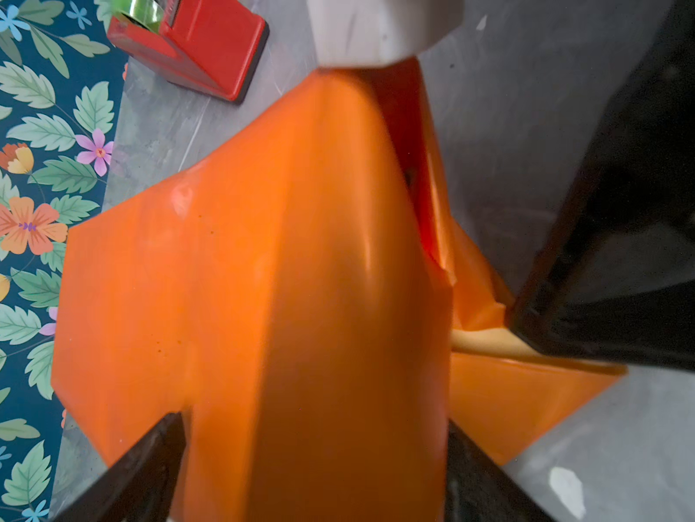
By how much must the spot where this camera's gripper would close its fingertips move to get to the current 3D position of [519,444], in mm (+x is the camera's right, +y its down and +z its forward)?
(75, 10, 22)

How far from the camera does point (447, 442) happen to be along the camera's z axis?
0.084 meters

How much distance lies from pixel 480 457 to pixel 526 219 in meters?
0.088

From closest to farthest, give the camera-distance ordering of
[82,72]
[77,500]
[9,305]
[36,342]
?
[77,500] → [9,305] → [36,342] → [82,72]

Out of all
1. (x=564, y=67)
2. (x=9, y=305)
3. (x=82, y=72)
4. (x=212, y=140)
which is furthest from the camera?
(x=82, y=72)

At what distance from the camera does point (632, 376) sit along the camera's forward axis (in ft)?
0.351

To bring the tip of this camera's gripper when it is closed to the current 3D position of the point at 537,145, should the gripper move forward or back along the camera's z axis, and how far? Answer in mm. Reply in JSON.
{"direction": "forward", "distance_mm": 38}

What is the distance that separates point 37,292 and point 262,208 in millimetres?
501

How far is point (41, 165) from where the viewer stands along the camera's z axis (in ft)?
1.143

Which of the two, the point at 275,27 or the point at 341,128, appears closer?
the point at 341,128

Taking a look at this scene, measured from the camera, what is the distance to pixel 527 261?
0.125 metres

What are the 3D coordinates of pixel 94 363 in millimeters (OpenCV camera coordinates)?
(-139, 52, 141)

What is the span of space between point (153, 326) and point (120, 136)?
41.5 centimetres

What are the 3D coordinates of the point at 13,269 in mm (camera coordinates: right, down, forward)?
(-448, 10, 330)

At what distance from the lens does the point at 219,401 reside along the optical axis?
74mm

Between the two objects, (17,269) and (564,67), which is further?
(17,269)

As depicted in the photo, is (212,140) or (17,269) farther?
(17,269)

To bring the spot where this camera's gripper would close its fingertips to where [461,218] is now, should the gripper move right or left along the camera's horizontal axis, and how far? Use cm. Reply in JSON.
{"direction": "right", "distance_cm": 6.4}

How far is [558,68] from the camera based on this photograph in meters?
0.131

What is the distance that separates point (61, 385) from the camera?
16.9 cm

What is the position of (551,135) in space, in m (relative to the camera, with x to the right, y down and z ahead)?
(0.079, -0.046, 0.128)

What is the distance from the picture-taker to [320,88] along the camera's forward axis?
0.068 metres

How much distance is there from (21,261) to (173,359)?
0.454 m

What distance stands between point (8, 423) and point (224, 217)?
540 millimetres

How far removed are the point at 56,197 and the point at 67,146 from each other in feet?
0.236

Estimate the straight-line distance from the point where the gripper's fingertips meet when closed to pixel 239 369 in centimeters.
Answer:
3.6

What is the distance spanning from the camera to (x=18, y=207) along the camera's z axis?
0.331 m
